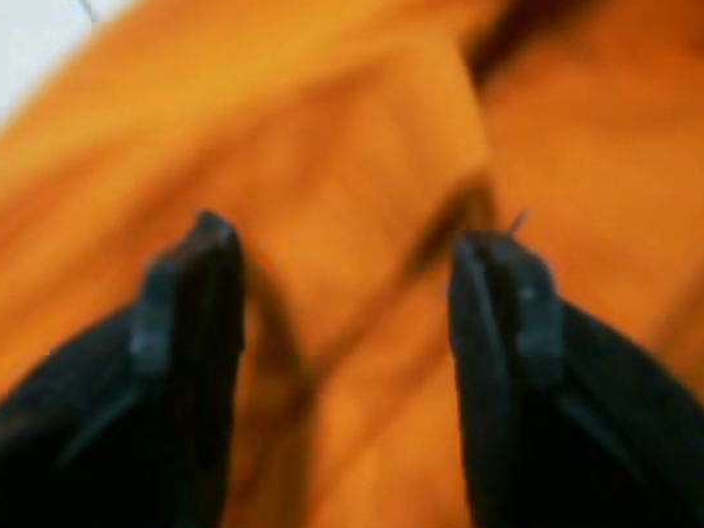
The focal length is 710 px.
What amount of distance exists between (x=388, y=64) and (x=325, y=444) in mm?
78

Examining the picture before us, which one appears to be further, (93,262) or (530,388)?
(93,262)

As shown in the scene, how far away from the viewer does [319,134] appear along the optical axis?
14.7cm

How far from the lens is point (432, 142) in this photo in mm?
145

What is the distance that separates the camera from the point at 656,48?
161 mm

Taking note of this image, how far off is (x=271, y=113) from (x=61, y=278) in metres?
0.05

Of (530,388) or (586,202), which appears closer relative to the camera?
(530,388)

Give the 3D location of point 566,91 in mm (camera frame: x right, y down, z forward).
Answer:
(47, -37, 159)

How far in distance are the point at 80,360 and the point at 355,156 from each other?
80 millimetres

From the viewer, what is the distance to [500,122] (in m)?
0.16

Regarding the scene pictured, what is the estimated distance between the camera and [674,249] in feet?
0.46

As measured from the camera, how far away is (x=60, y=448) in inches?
2.84

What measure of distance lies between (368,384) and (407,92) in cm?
5.9

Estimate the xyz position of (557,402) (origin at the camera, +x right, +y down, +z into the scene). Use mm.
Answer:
(22, 15, 74)

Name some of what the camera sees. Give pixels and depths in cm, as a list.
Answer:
- wrinkled cloth (315, 142): 14.7 cm

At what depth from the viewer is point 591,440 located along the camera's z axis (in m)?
0.07

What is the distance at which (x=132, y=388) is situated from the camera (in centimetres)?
7.9
